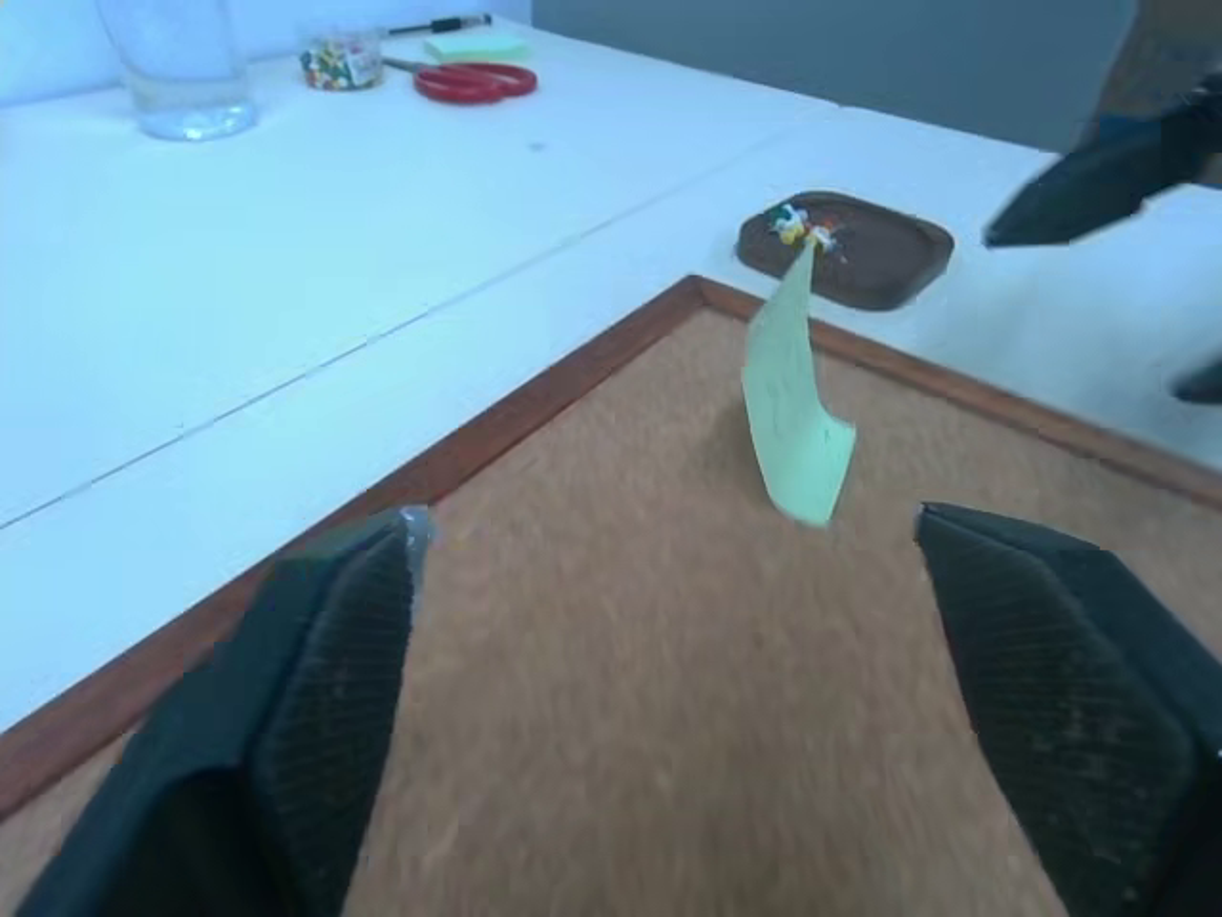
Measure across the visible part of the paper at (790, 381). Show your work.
Real span ≈ 6.8 cm
Edge pixels: (771, 296), (824, 525)
Apparent span = sqrt((824 - 771)^2 + (525 - 296)^2) = 235 px
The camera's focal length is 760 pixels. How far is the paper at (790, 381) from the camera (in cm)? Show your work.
Depth = focal length * real span / apparent span = 760 * 6.8 / 235 = 22.0 cm
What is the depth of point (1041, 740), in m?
0.07
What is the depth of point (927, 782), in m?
0.16
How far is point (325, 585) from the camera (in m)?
0.07
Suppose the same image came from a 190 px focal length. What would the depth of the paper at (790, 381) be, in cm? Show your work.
Depth = focal length * real span / apparent span = 190 * 6.8 / 235 = 5.5 cm
